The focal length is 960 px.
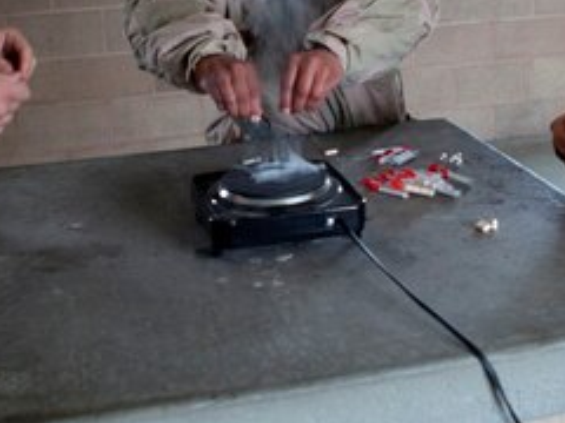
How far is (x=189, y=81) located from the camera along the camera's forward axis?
167 centimetres

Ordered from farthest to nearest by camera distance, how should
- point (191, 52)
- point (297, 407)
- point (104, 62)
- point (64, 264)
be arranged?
point (104, 62)
point (191, 52)
point (64, 264)
point (297, 407)

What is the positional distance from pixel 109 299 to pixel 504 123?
3.71 m

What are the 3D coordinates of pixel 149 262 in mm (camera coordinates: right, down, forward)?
(-179, 67, 1301)

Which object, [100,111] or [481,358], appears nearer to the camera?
[481,358]

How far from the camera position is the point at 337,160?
67.3 inches

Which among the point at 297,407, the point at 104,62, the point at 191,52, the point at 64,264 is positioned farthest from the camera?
the point at 104,62

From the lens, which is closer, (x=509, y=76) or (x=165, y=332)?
(x=165, y=332)

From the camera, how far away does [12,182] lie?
1.66 meters

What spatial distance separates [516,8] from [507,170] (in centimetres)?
308

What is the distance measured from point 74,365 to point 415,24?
39.8 inches

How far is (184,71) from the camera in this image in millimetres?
1674

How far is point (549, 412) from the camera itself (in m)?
1.04

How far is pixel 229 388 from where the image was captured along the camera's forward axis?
0.97m

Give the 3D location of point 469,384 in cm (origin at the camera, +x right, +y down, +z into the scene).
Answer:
(19, 18, 101)

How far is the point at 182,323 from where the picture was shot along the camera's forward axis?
1119 millimetres

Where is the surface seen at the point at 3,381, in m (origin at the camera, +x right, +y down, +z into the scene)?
(-0.29, 0.17, 1.01)

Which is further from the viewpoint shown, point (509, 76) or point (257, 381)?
point (509, 76)

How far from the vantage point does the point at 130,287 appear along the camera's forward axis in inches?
48.2

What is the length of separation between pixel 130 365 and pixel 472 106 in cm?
374

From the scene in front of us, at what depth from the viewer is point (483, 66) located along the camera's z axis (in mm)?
4496

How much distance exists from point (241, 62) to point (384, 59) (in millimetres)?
289

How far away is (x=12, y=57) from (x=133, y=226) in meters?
0.31
